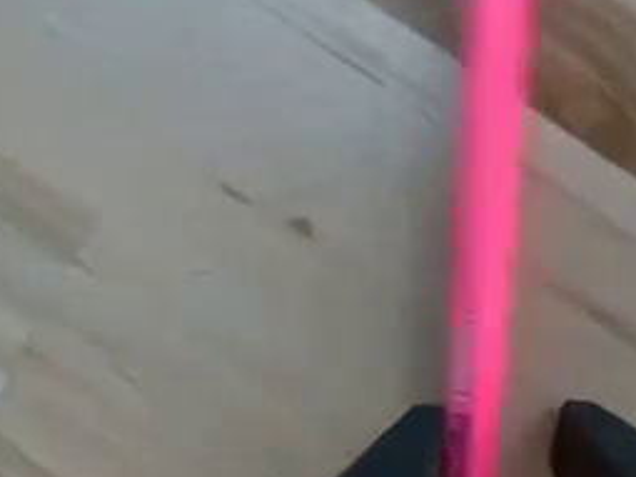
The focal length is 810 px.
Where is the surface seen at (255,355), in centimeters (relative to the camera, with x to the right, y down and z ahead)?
(-0.8, 1.6, 11.1)

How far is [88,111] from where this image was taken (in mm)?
114

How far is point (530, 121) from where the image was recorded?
0.09m

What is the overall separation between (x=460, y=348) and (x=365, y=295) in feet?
0.05

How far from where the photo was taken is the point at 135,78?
11.2 cm

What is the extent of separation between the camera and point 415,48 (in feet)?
0.33

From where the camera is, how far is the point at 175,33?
0.11 m

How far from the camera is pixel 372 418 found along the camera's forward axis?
0.11 meters

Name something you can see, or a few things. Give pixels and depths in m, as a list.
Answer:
- pencil [485,223]: 0.093 m

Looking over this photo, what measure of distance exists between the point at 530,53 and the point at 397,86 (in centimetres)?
1.7

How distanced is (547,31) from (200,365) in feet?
0.20

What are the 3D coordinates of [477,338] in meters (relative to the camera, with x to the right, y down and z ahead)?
(0.019, 0.012, 0.095)

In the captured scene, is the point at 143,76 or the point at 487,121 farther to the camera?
the point at 143,76

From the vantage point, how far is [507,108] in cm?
9.1

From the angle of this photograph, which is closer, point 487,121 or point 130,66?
point 487,121

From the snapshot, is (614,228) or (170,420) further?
(170,420)

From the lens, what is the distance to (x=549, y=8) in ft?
0.30

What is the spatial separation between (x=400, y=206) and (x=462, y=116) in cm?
1.4
